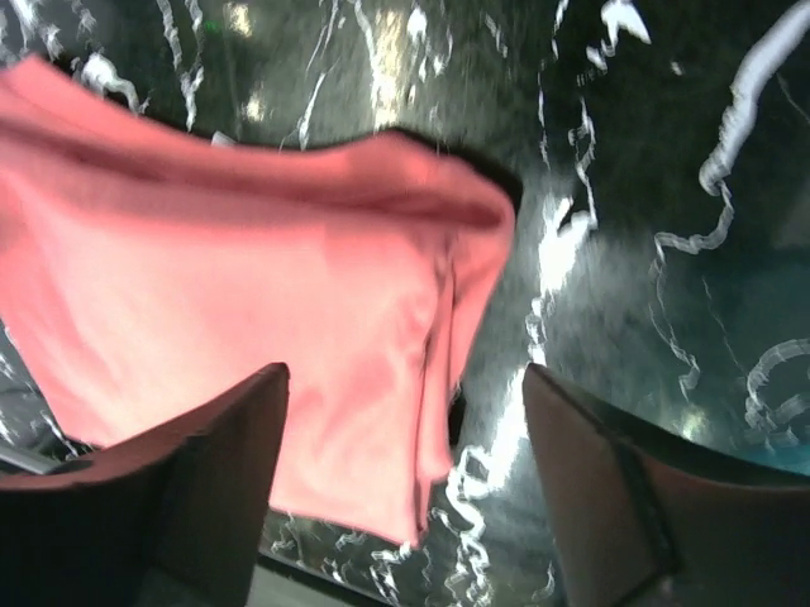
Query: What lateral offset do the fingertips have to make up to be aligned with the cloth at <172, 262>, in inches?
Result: 3.7in left
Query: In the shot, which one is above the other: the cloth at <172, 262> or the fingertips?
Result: the cloth at <172, 262>
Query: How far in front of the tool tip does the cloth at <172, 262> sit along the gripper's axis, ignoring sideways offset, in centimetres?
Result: 6.3cm
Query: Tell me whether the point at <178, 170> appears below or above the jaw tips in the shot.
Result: above
